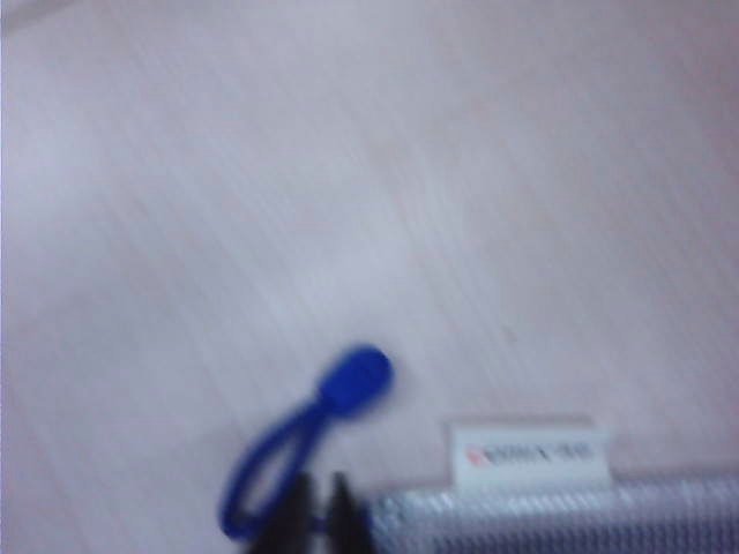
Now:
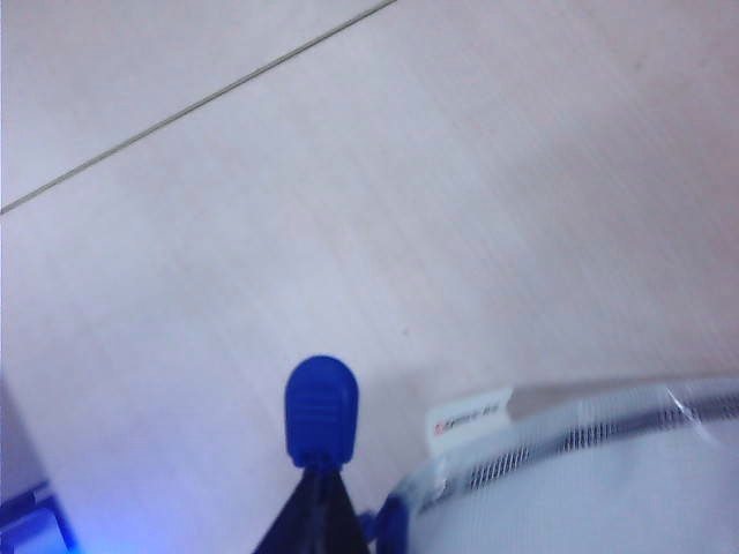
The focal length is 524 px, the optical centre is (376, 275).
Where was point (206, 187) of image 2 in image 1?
[166, 67]
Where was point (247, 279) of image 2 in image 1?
[230, 230]
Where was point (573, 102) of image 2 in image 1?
out of view
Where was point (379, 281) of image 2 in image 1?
[461, 242]
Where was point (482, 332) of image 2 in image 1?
[647, 345]
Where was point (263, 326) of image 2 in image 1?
[255, 311]
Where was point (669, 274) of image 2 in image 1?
out of view
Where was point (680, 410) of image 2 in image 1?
out of view
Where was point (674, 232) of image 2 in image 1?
out of view
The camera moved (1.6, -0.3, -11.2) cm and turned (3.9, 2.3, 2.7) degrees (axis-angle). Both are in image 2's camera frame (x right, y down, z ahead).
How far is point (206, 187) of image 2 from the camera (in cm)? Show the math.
Match in image 1: (166, 67)
Lens distortion: small
Corrected for the turn = (166, 67) rotated by (-3.9, -2.3, -2.7) degrees = (138, 115)
Parallax in y = 115 − 187 = -72 px
Pixels from centre = 115 − 275 = -160 px
Depth = (focal length × move down − pixels from centre × move ahead) ÷ parallax = (524 × (-0.3) − (-160) × (-11.2)) ÷ (-72) = (-157.2 − 1792) ÷ (-72) = -1949.2 ÷ (-72) = 27.1 cm
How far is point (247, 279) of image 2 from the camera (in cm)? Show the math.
Match in image 1: (230, 230)
Lens distortion: small
Corrected for the turn = (230, 230) rotated by (-3.9, -2.3, -2.7) degrees = (206, 273)
Parallax in x = 206 − 247 = -41 px
Pixels from centre = 206 − 376 = -170 px
Depth = (focal length × move right − pixels from centre × move ahead) ÷ parallax = (524 × 1.6 − (-170) × (-11.2)) ÷ (-41) = (838.4 − 1904) ÷ (-41) = -1065.6 ÷ (-41) = 26.0 cm
